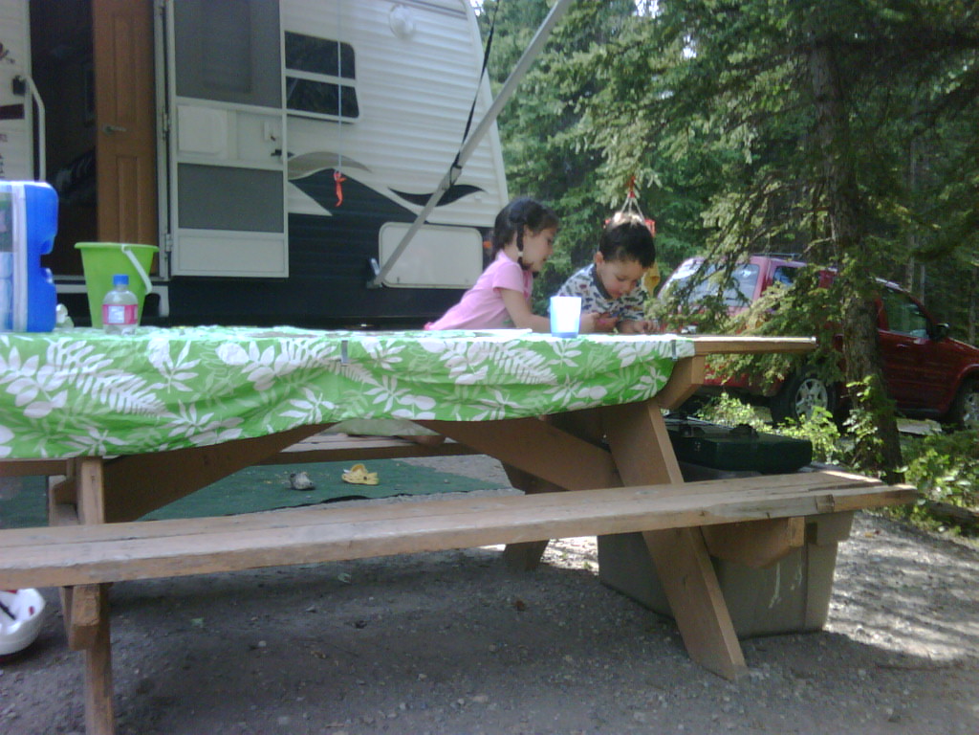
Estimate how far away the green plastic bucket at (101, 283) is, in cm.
236.7
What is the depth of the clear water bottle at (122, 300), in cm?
225.4
